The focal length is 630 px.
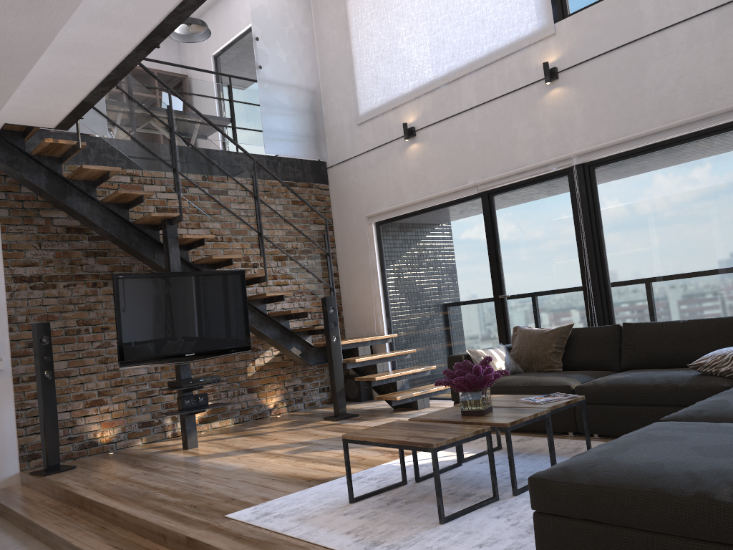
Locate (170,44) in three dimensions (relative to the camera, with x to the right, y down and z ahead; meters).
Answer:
(-3.27, -4.00, 10.56)

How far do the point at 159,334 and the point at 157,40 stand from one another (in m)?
2.46

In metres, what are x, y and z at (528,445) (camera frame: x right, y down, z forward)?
(1.05, 1.04, 4.11)

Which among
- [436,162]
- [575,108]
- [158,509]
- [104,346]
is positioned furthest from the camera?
[436,162]

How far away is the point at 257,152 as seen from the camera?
30.1 ft

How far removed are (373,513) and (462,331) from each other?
12.0 ft

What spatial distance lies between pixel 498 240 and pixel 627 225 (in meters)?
1.28

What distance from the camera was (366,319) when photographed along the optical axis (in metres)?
7.49

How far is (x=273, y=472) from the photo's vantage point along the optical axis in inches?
165

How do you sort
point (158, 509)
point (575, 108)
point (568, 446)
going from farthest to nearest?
point (575, 108) > point (568, 446) > point (158, 509)

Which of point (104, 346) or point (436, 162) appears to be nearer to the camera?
point (104, 346)

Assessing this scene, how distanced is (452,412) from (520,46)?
3.74 metres

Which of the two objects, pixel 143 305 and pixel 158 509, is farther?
pixel 143 305

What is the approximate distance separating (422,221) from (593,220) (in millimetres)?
1980

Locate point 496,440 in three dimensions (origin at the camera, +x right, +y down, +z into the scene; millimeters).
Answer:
(897, 1071, 4381)

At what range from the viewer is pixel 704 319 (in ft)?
14.1

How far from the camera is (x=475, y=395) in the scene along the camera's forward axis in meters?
3.38

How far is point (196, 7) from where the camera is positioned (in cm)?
334

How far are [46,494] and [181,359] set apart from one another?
1387 millimetres

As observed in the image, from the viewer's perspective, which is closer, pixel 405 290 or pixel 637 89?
pixel 637 89

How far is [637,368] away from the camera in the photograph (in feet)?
14.9

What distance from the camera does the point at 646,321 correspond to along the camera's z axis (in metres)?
5.13

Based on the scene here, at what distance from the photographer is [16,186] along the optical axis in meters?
5.52
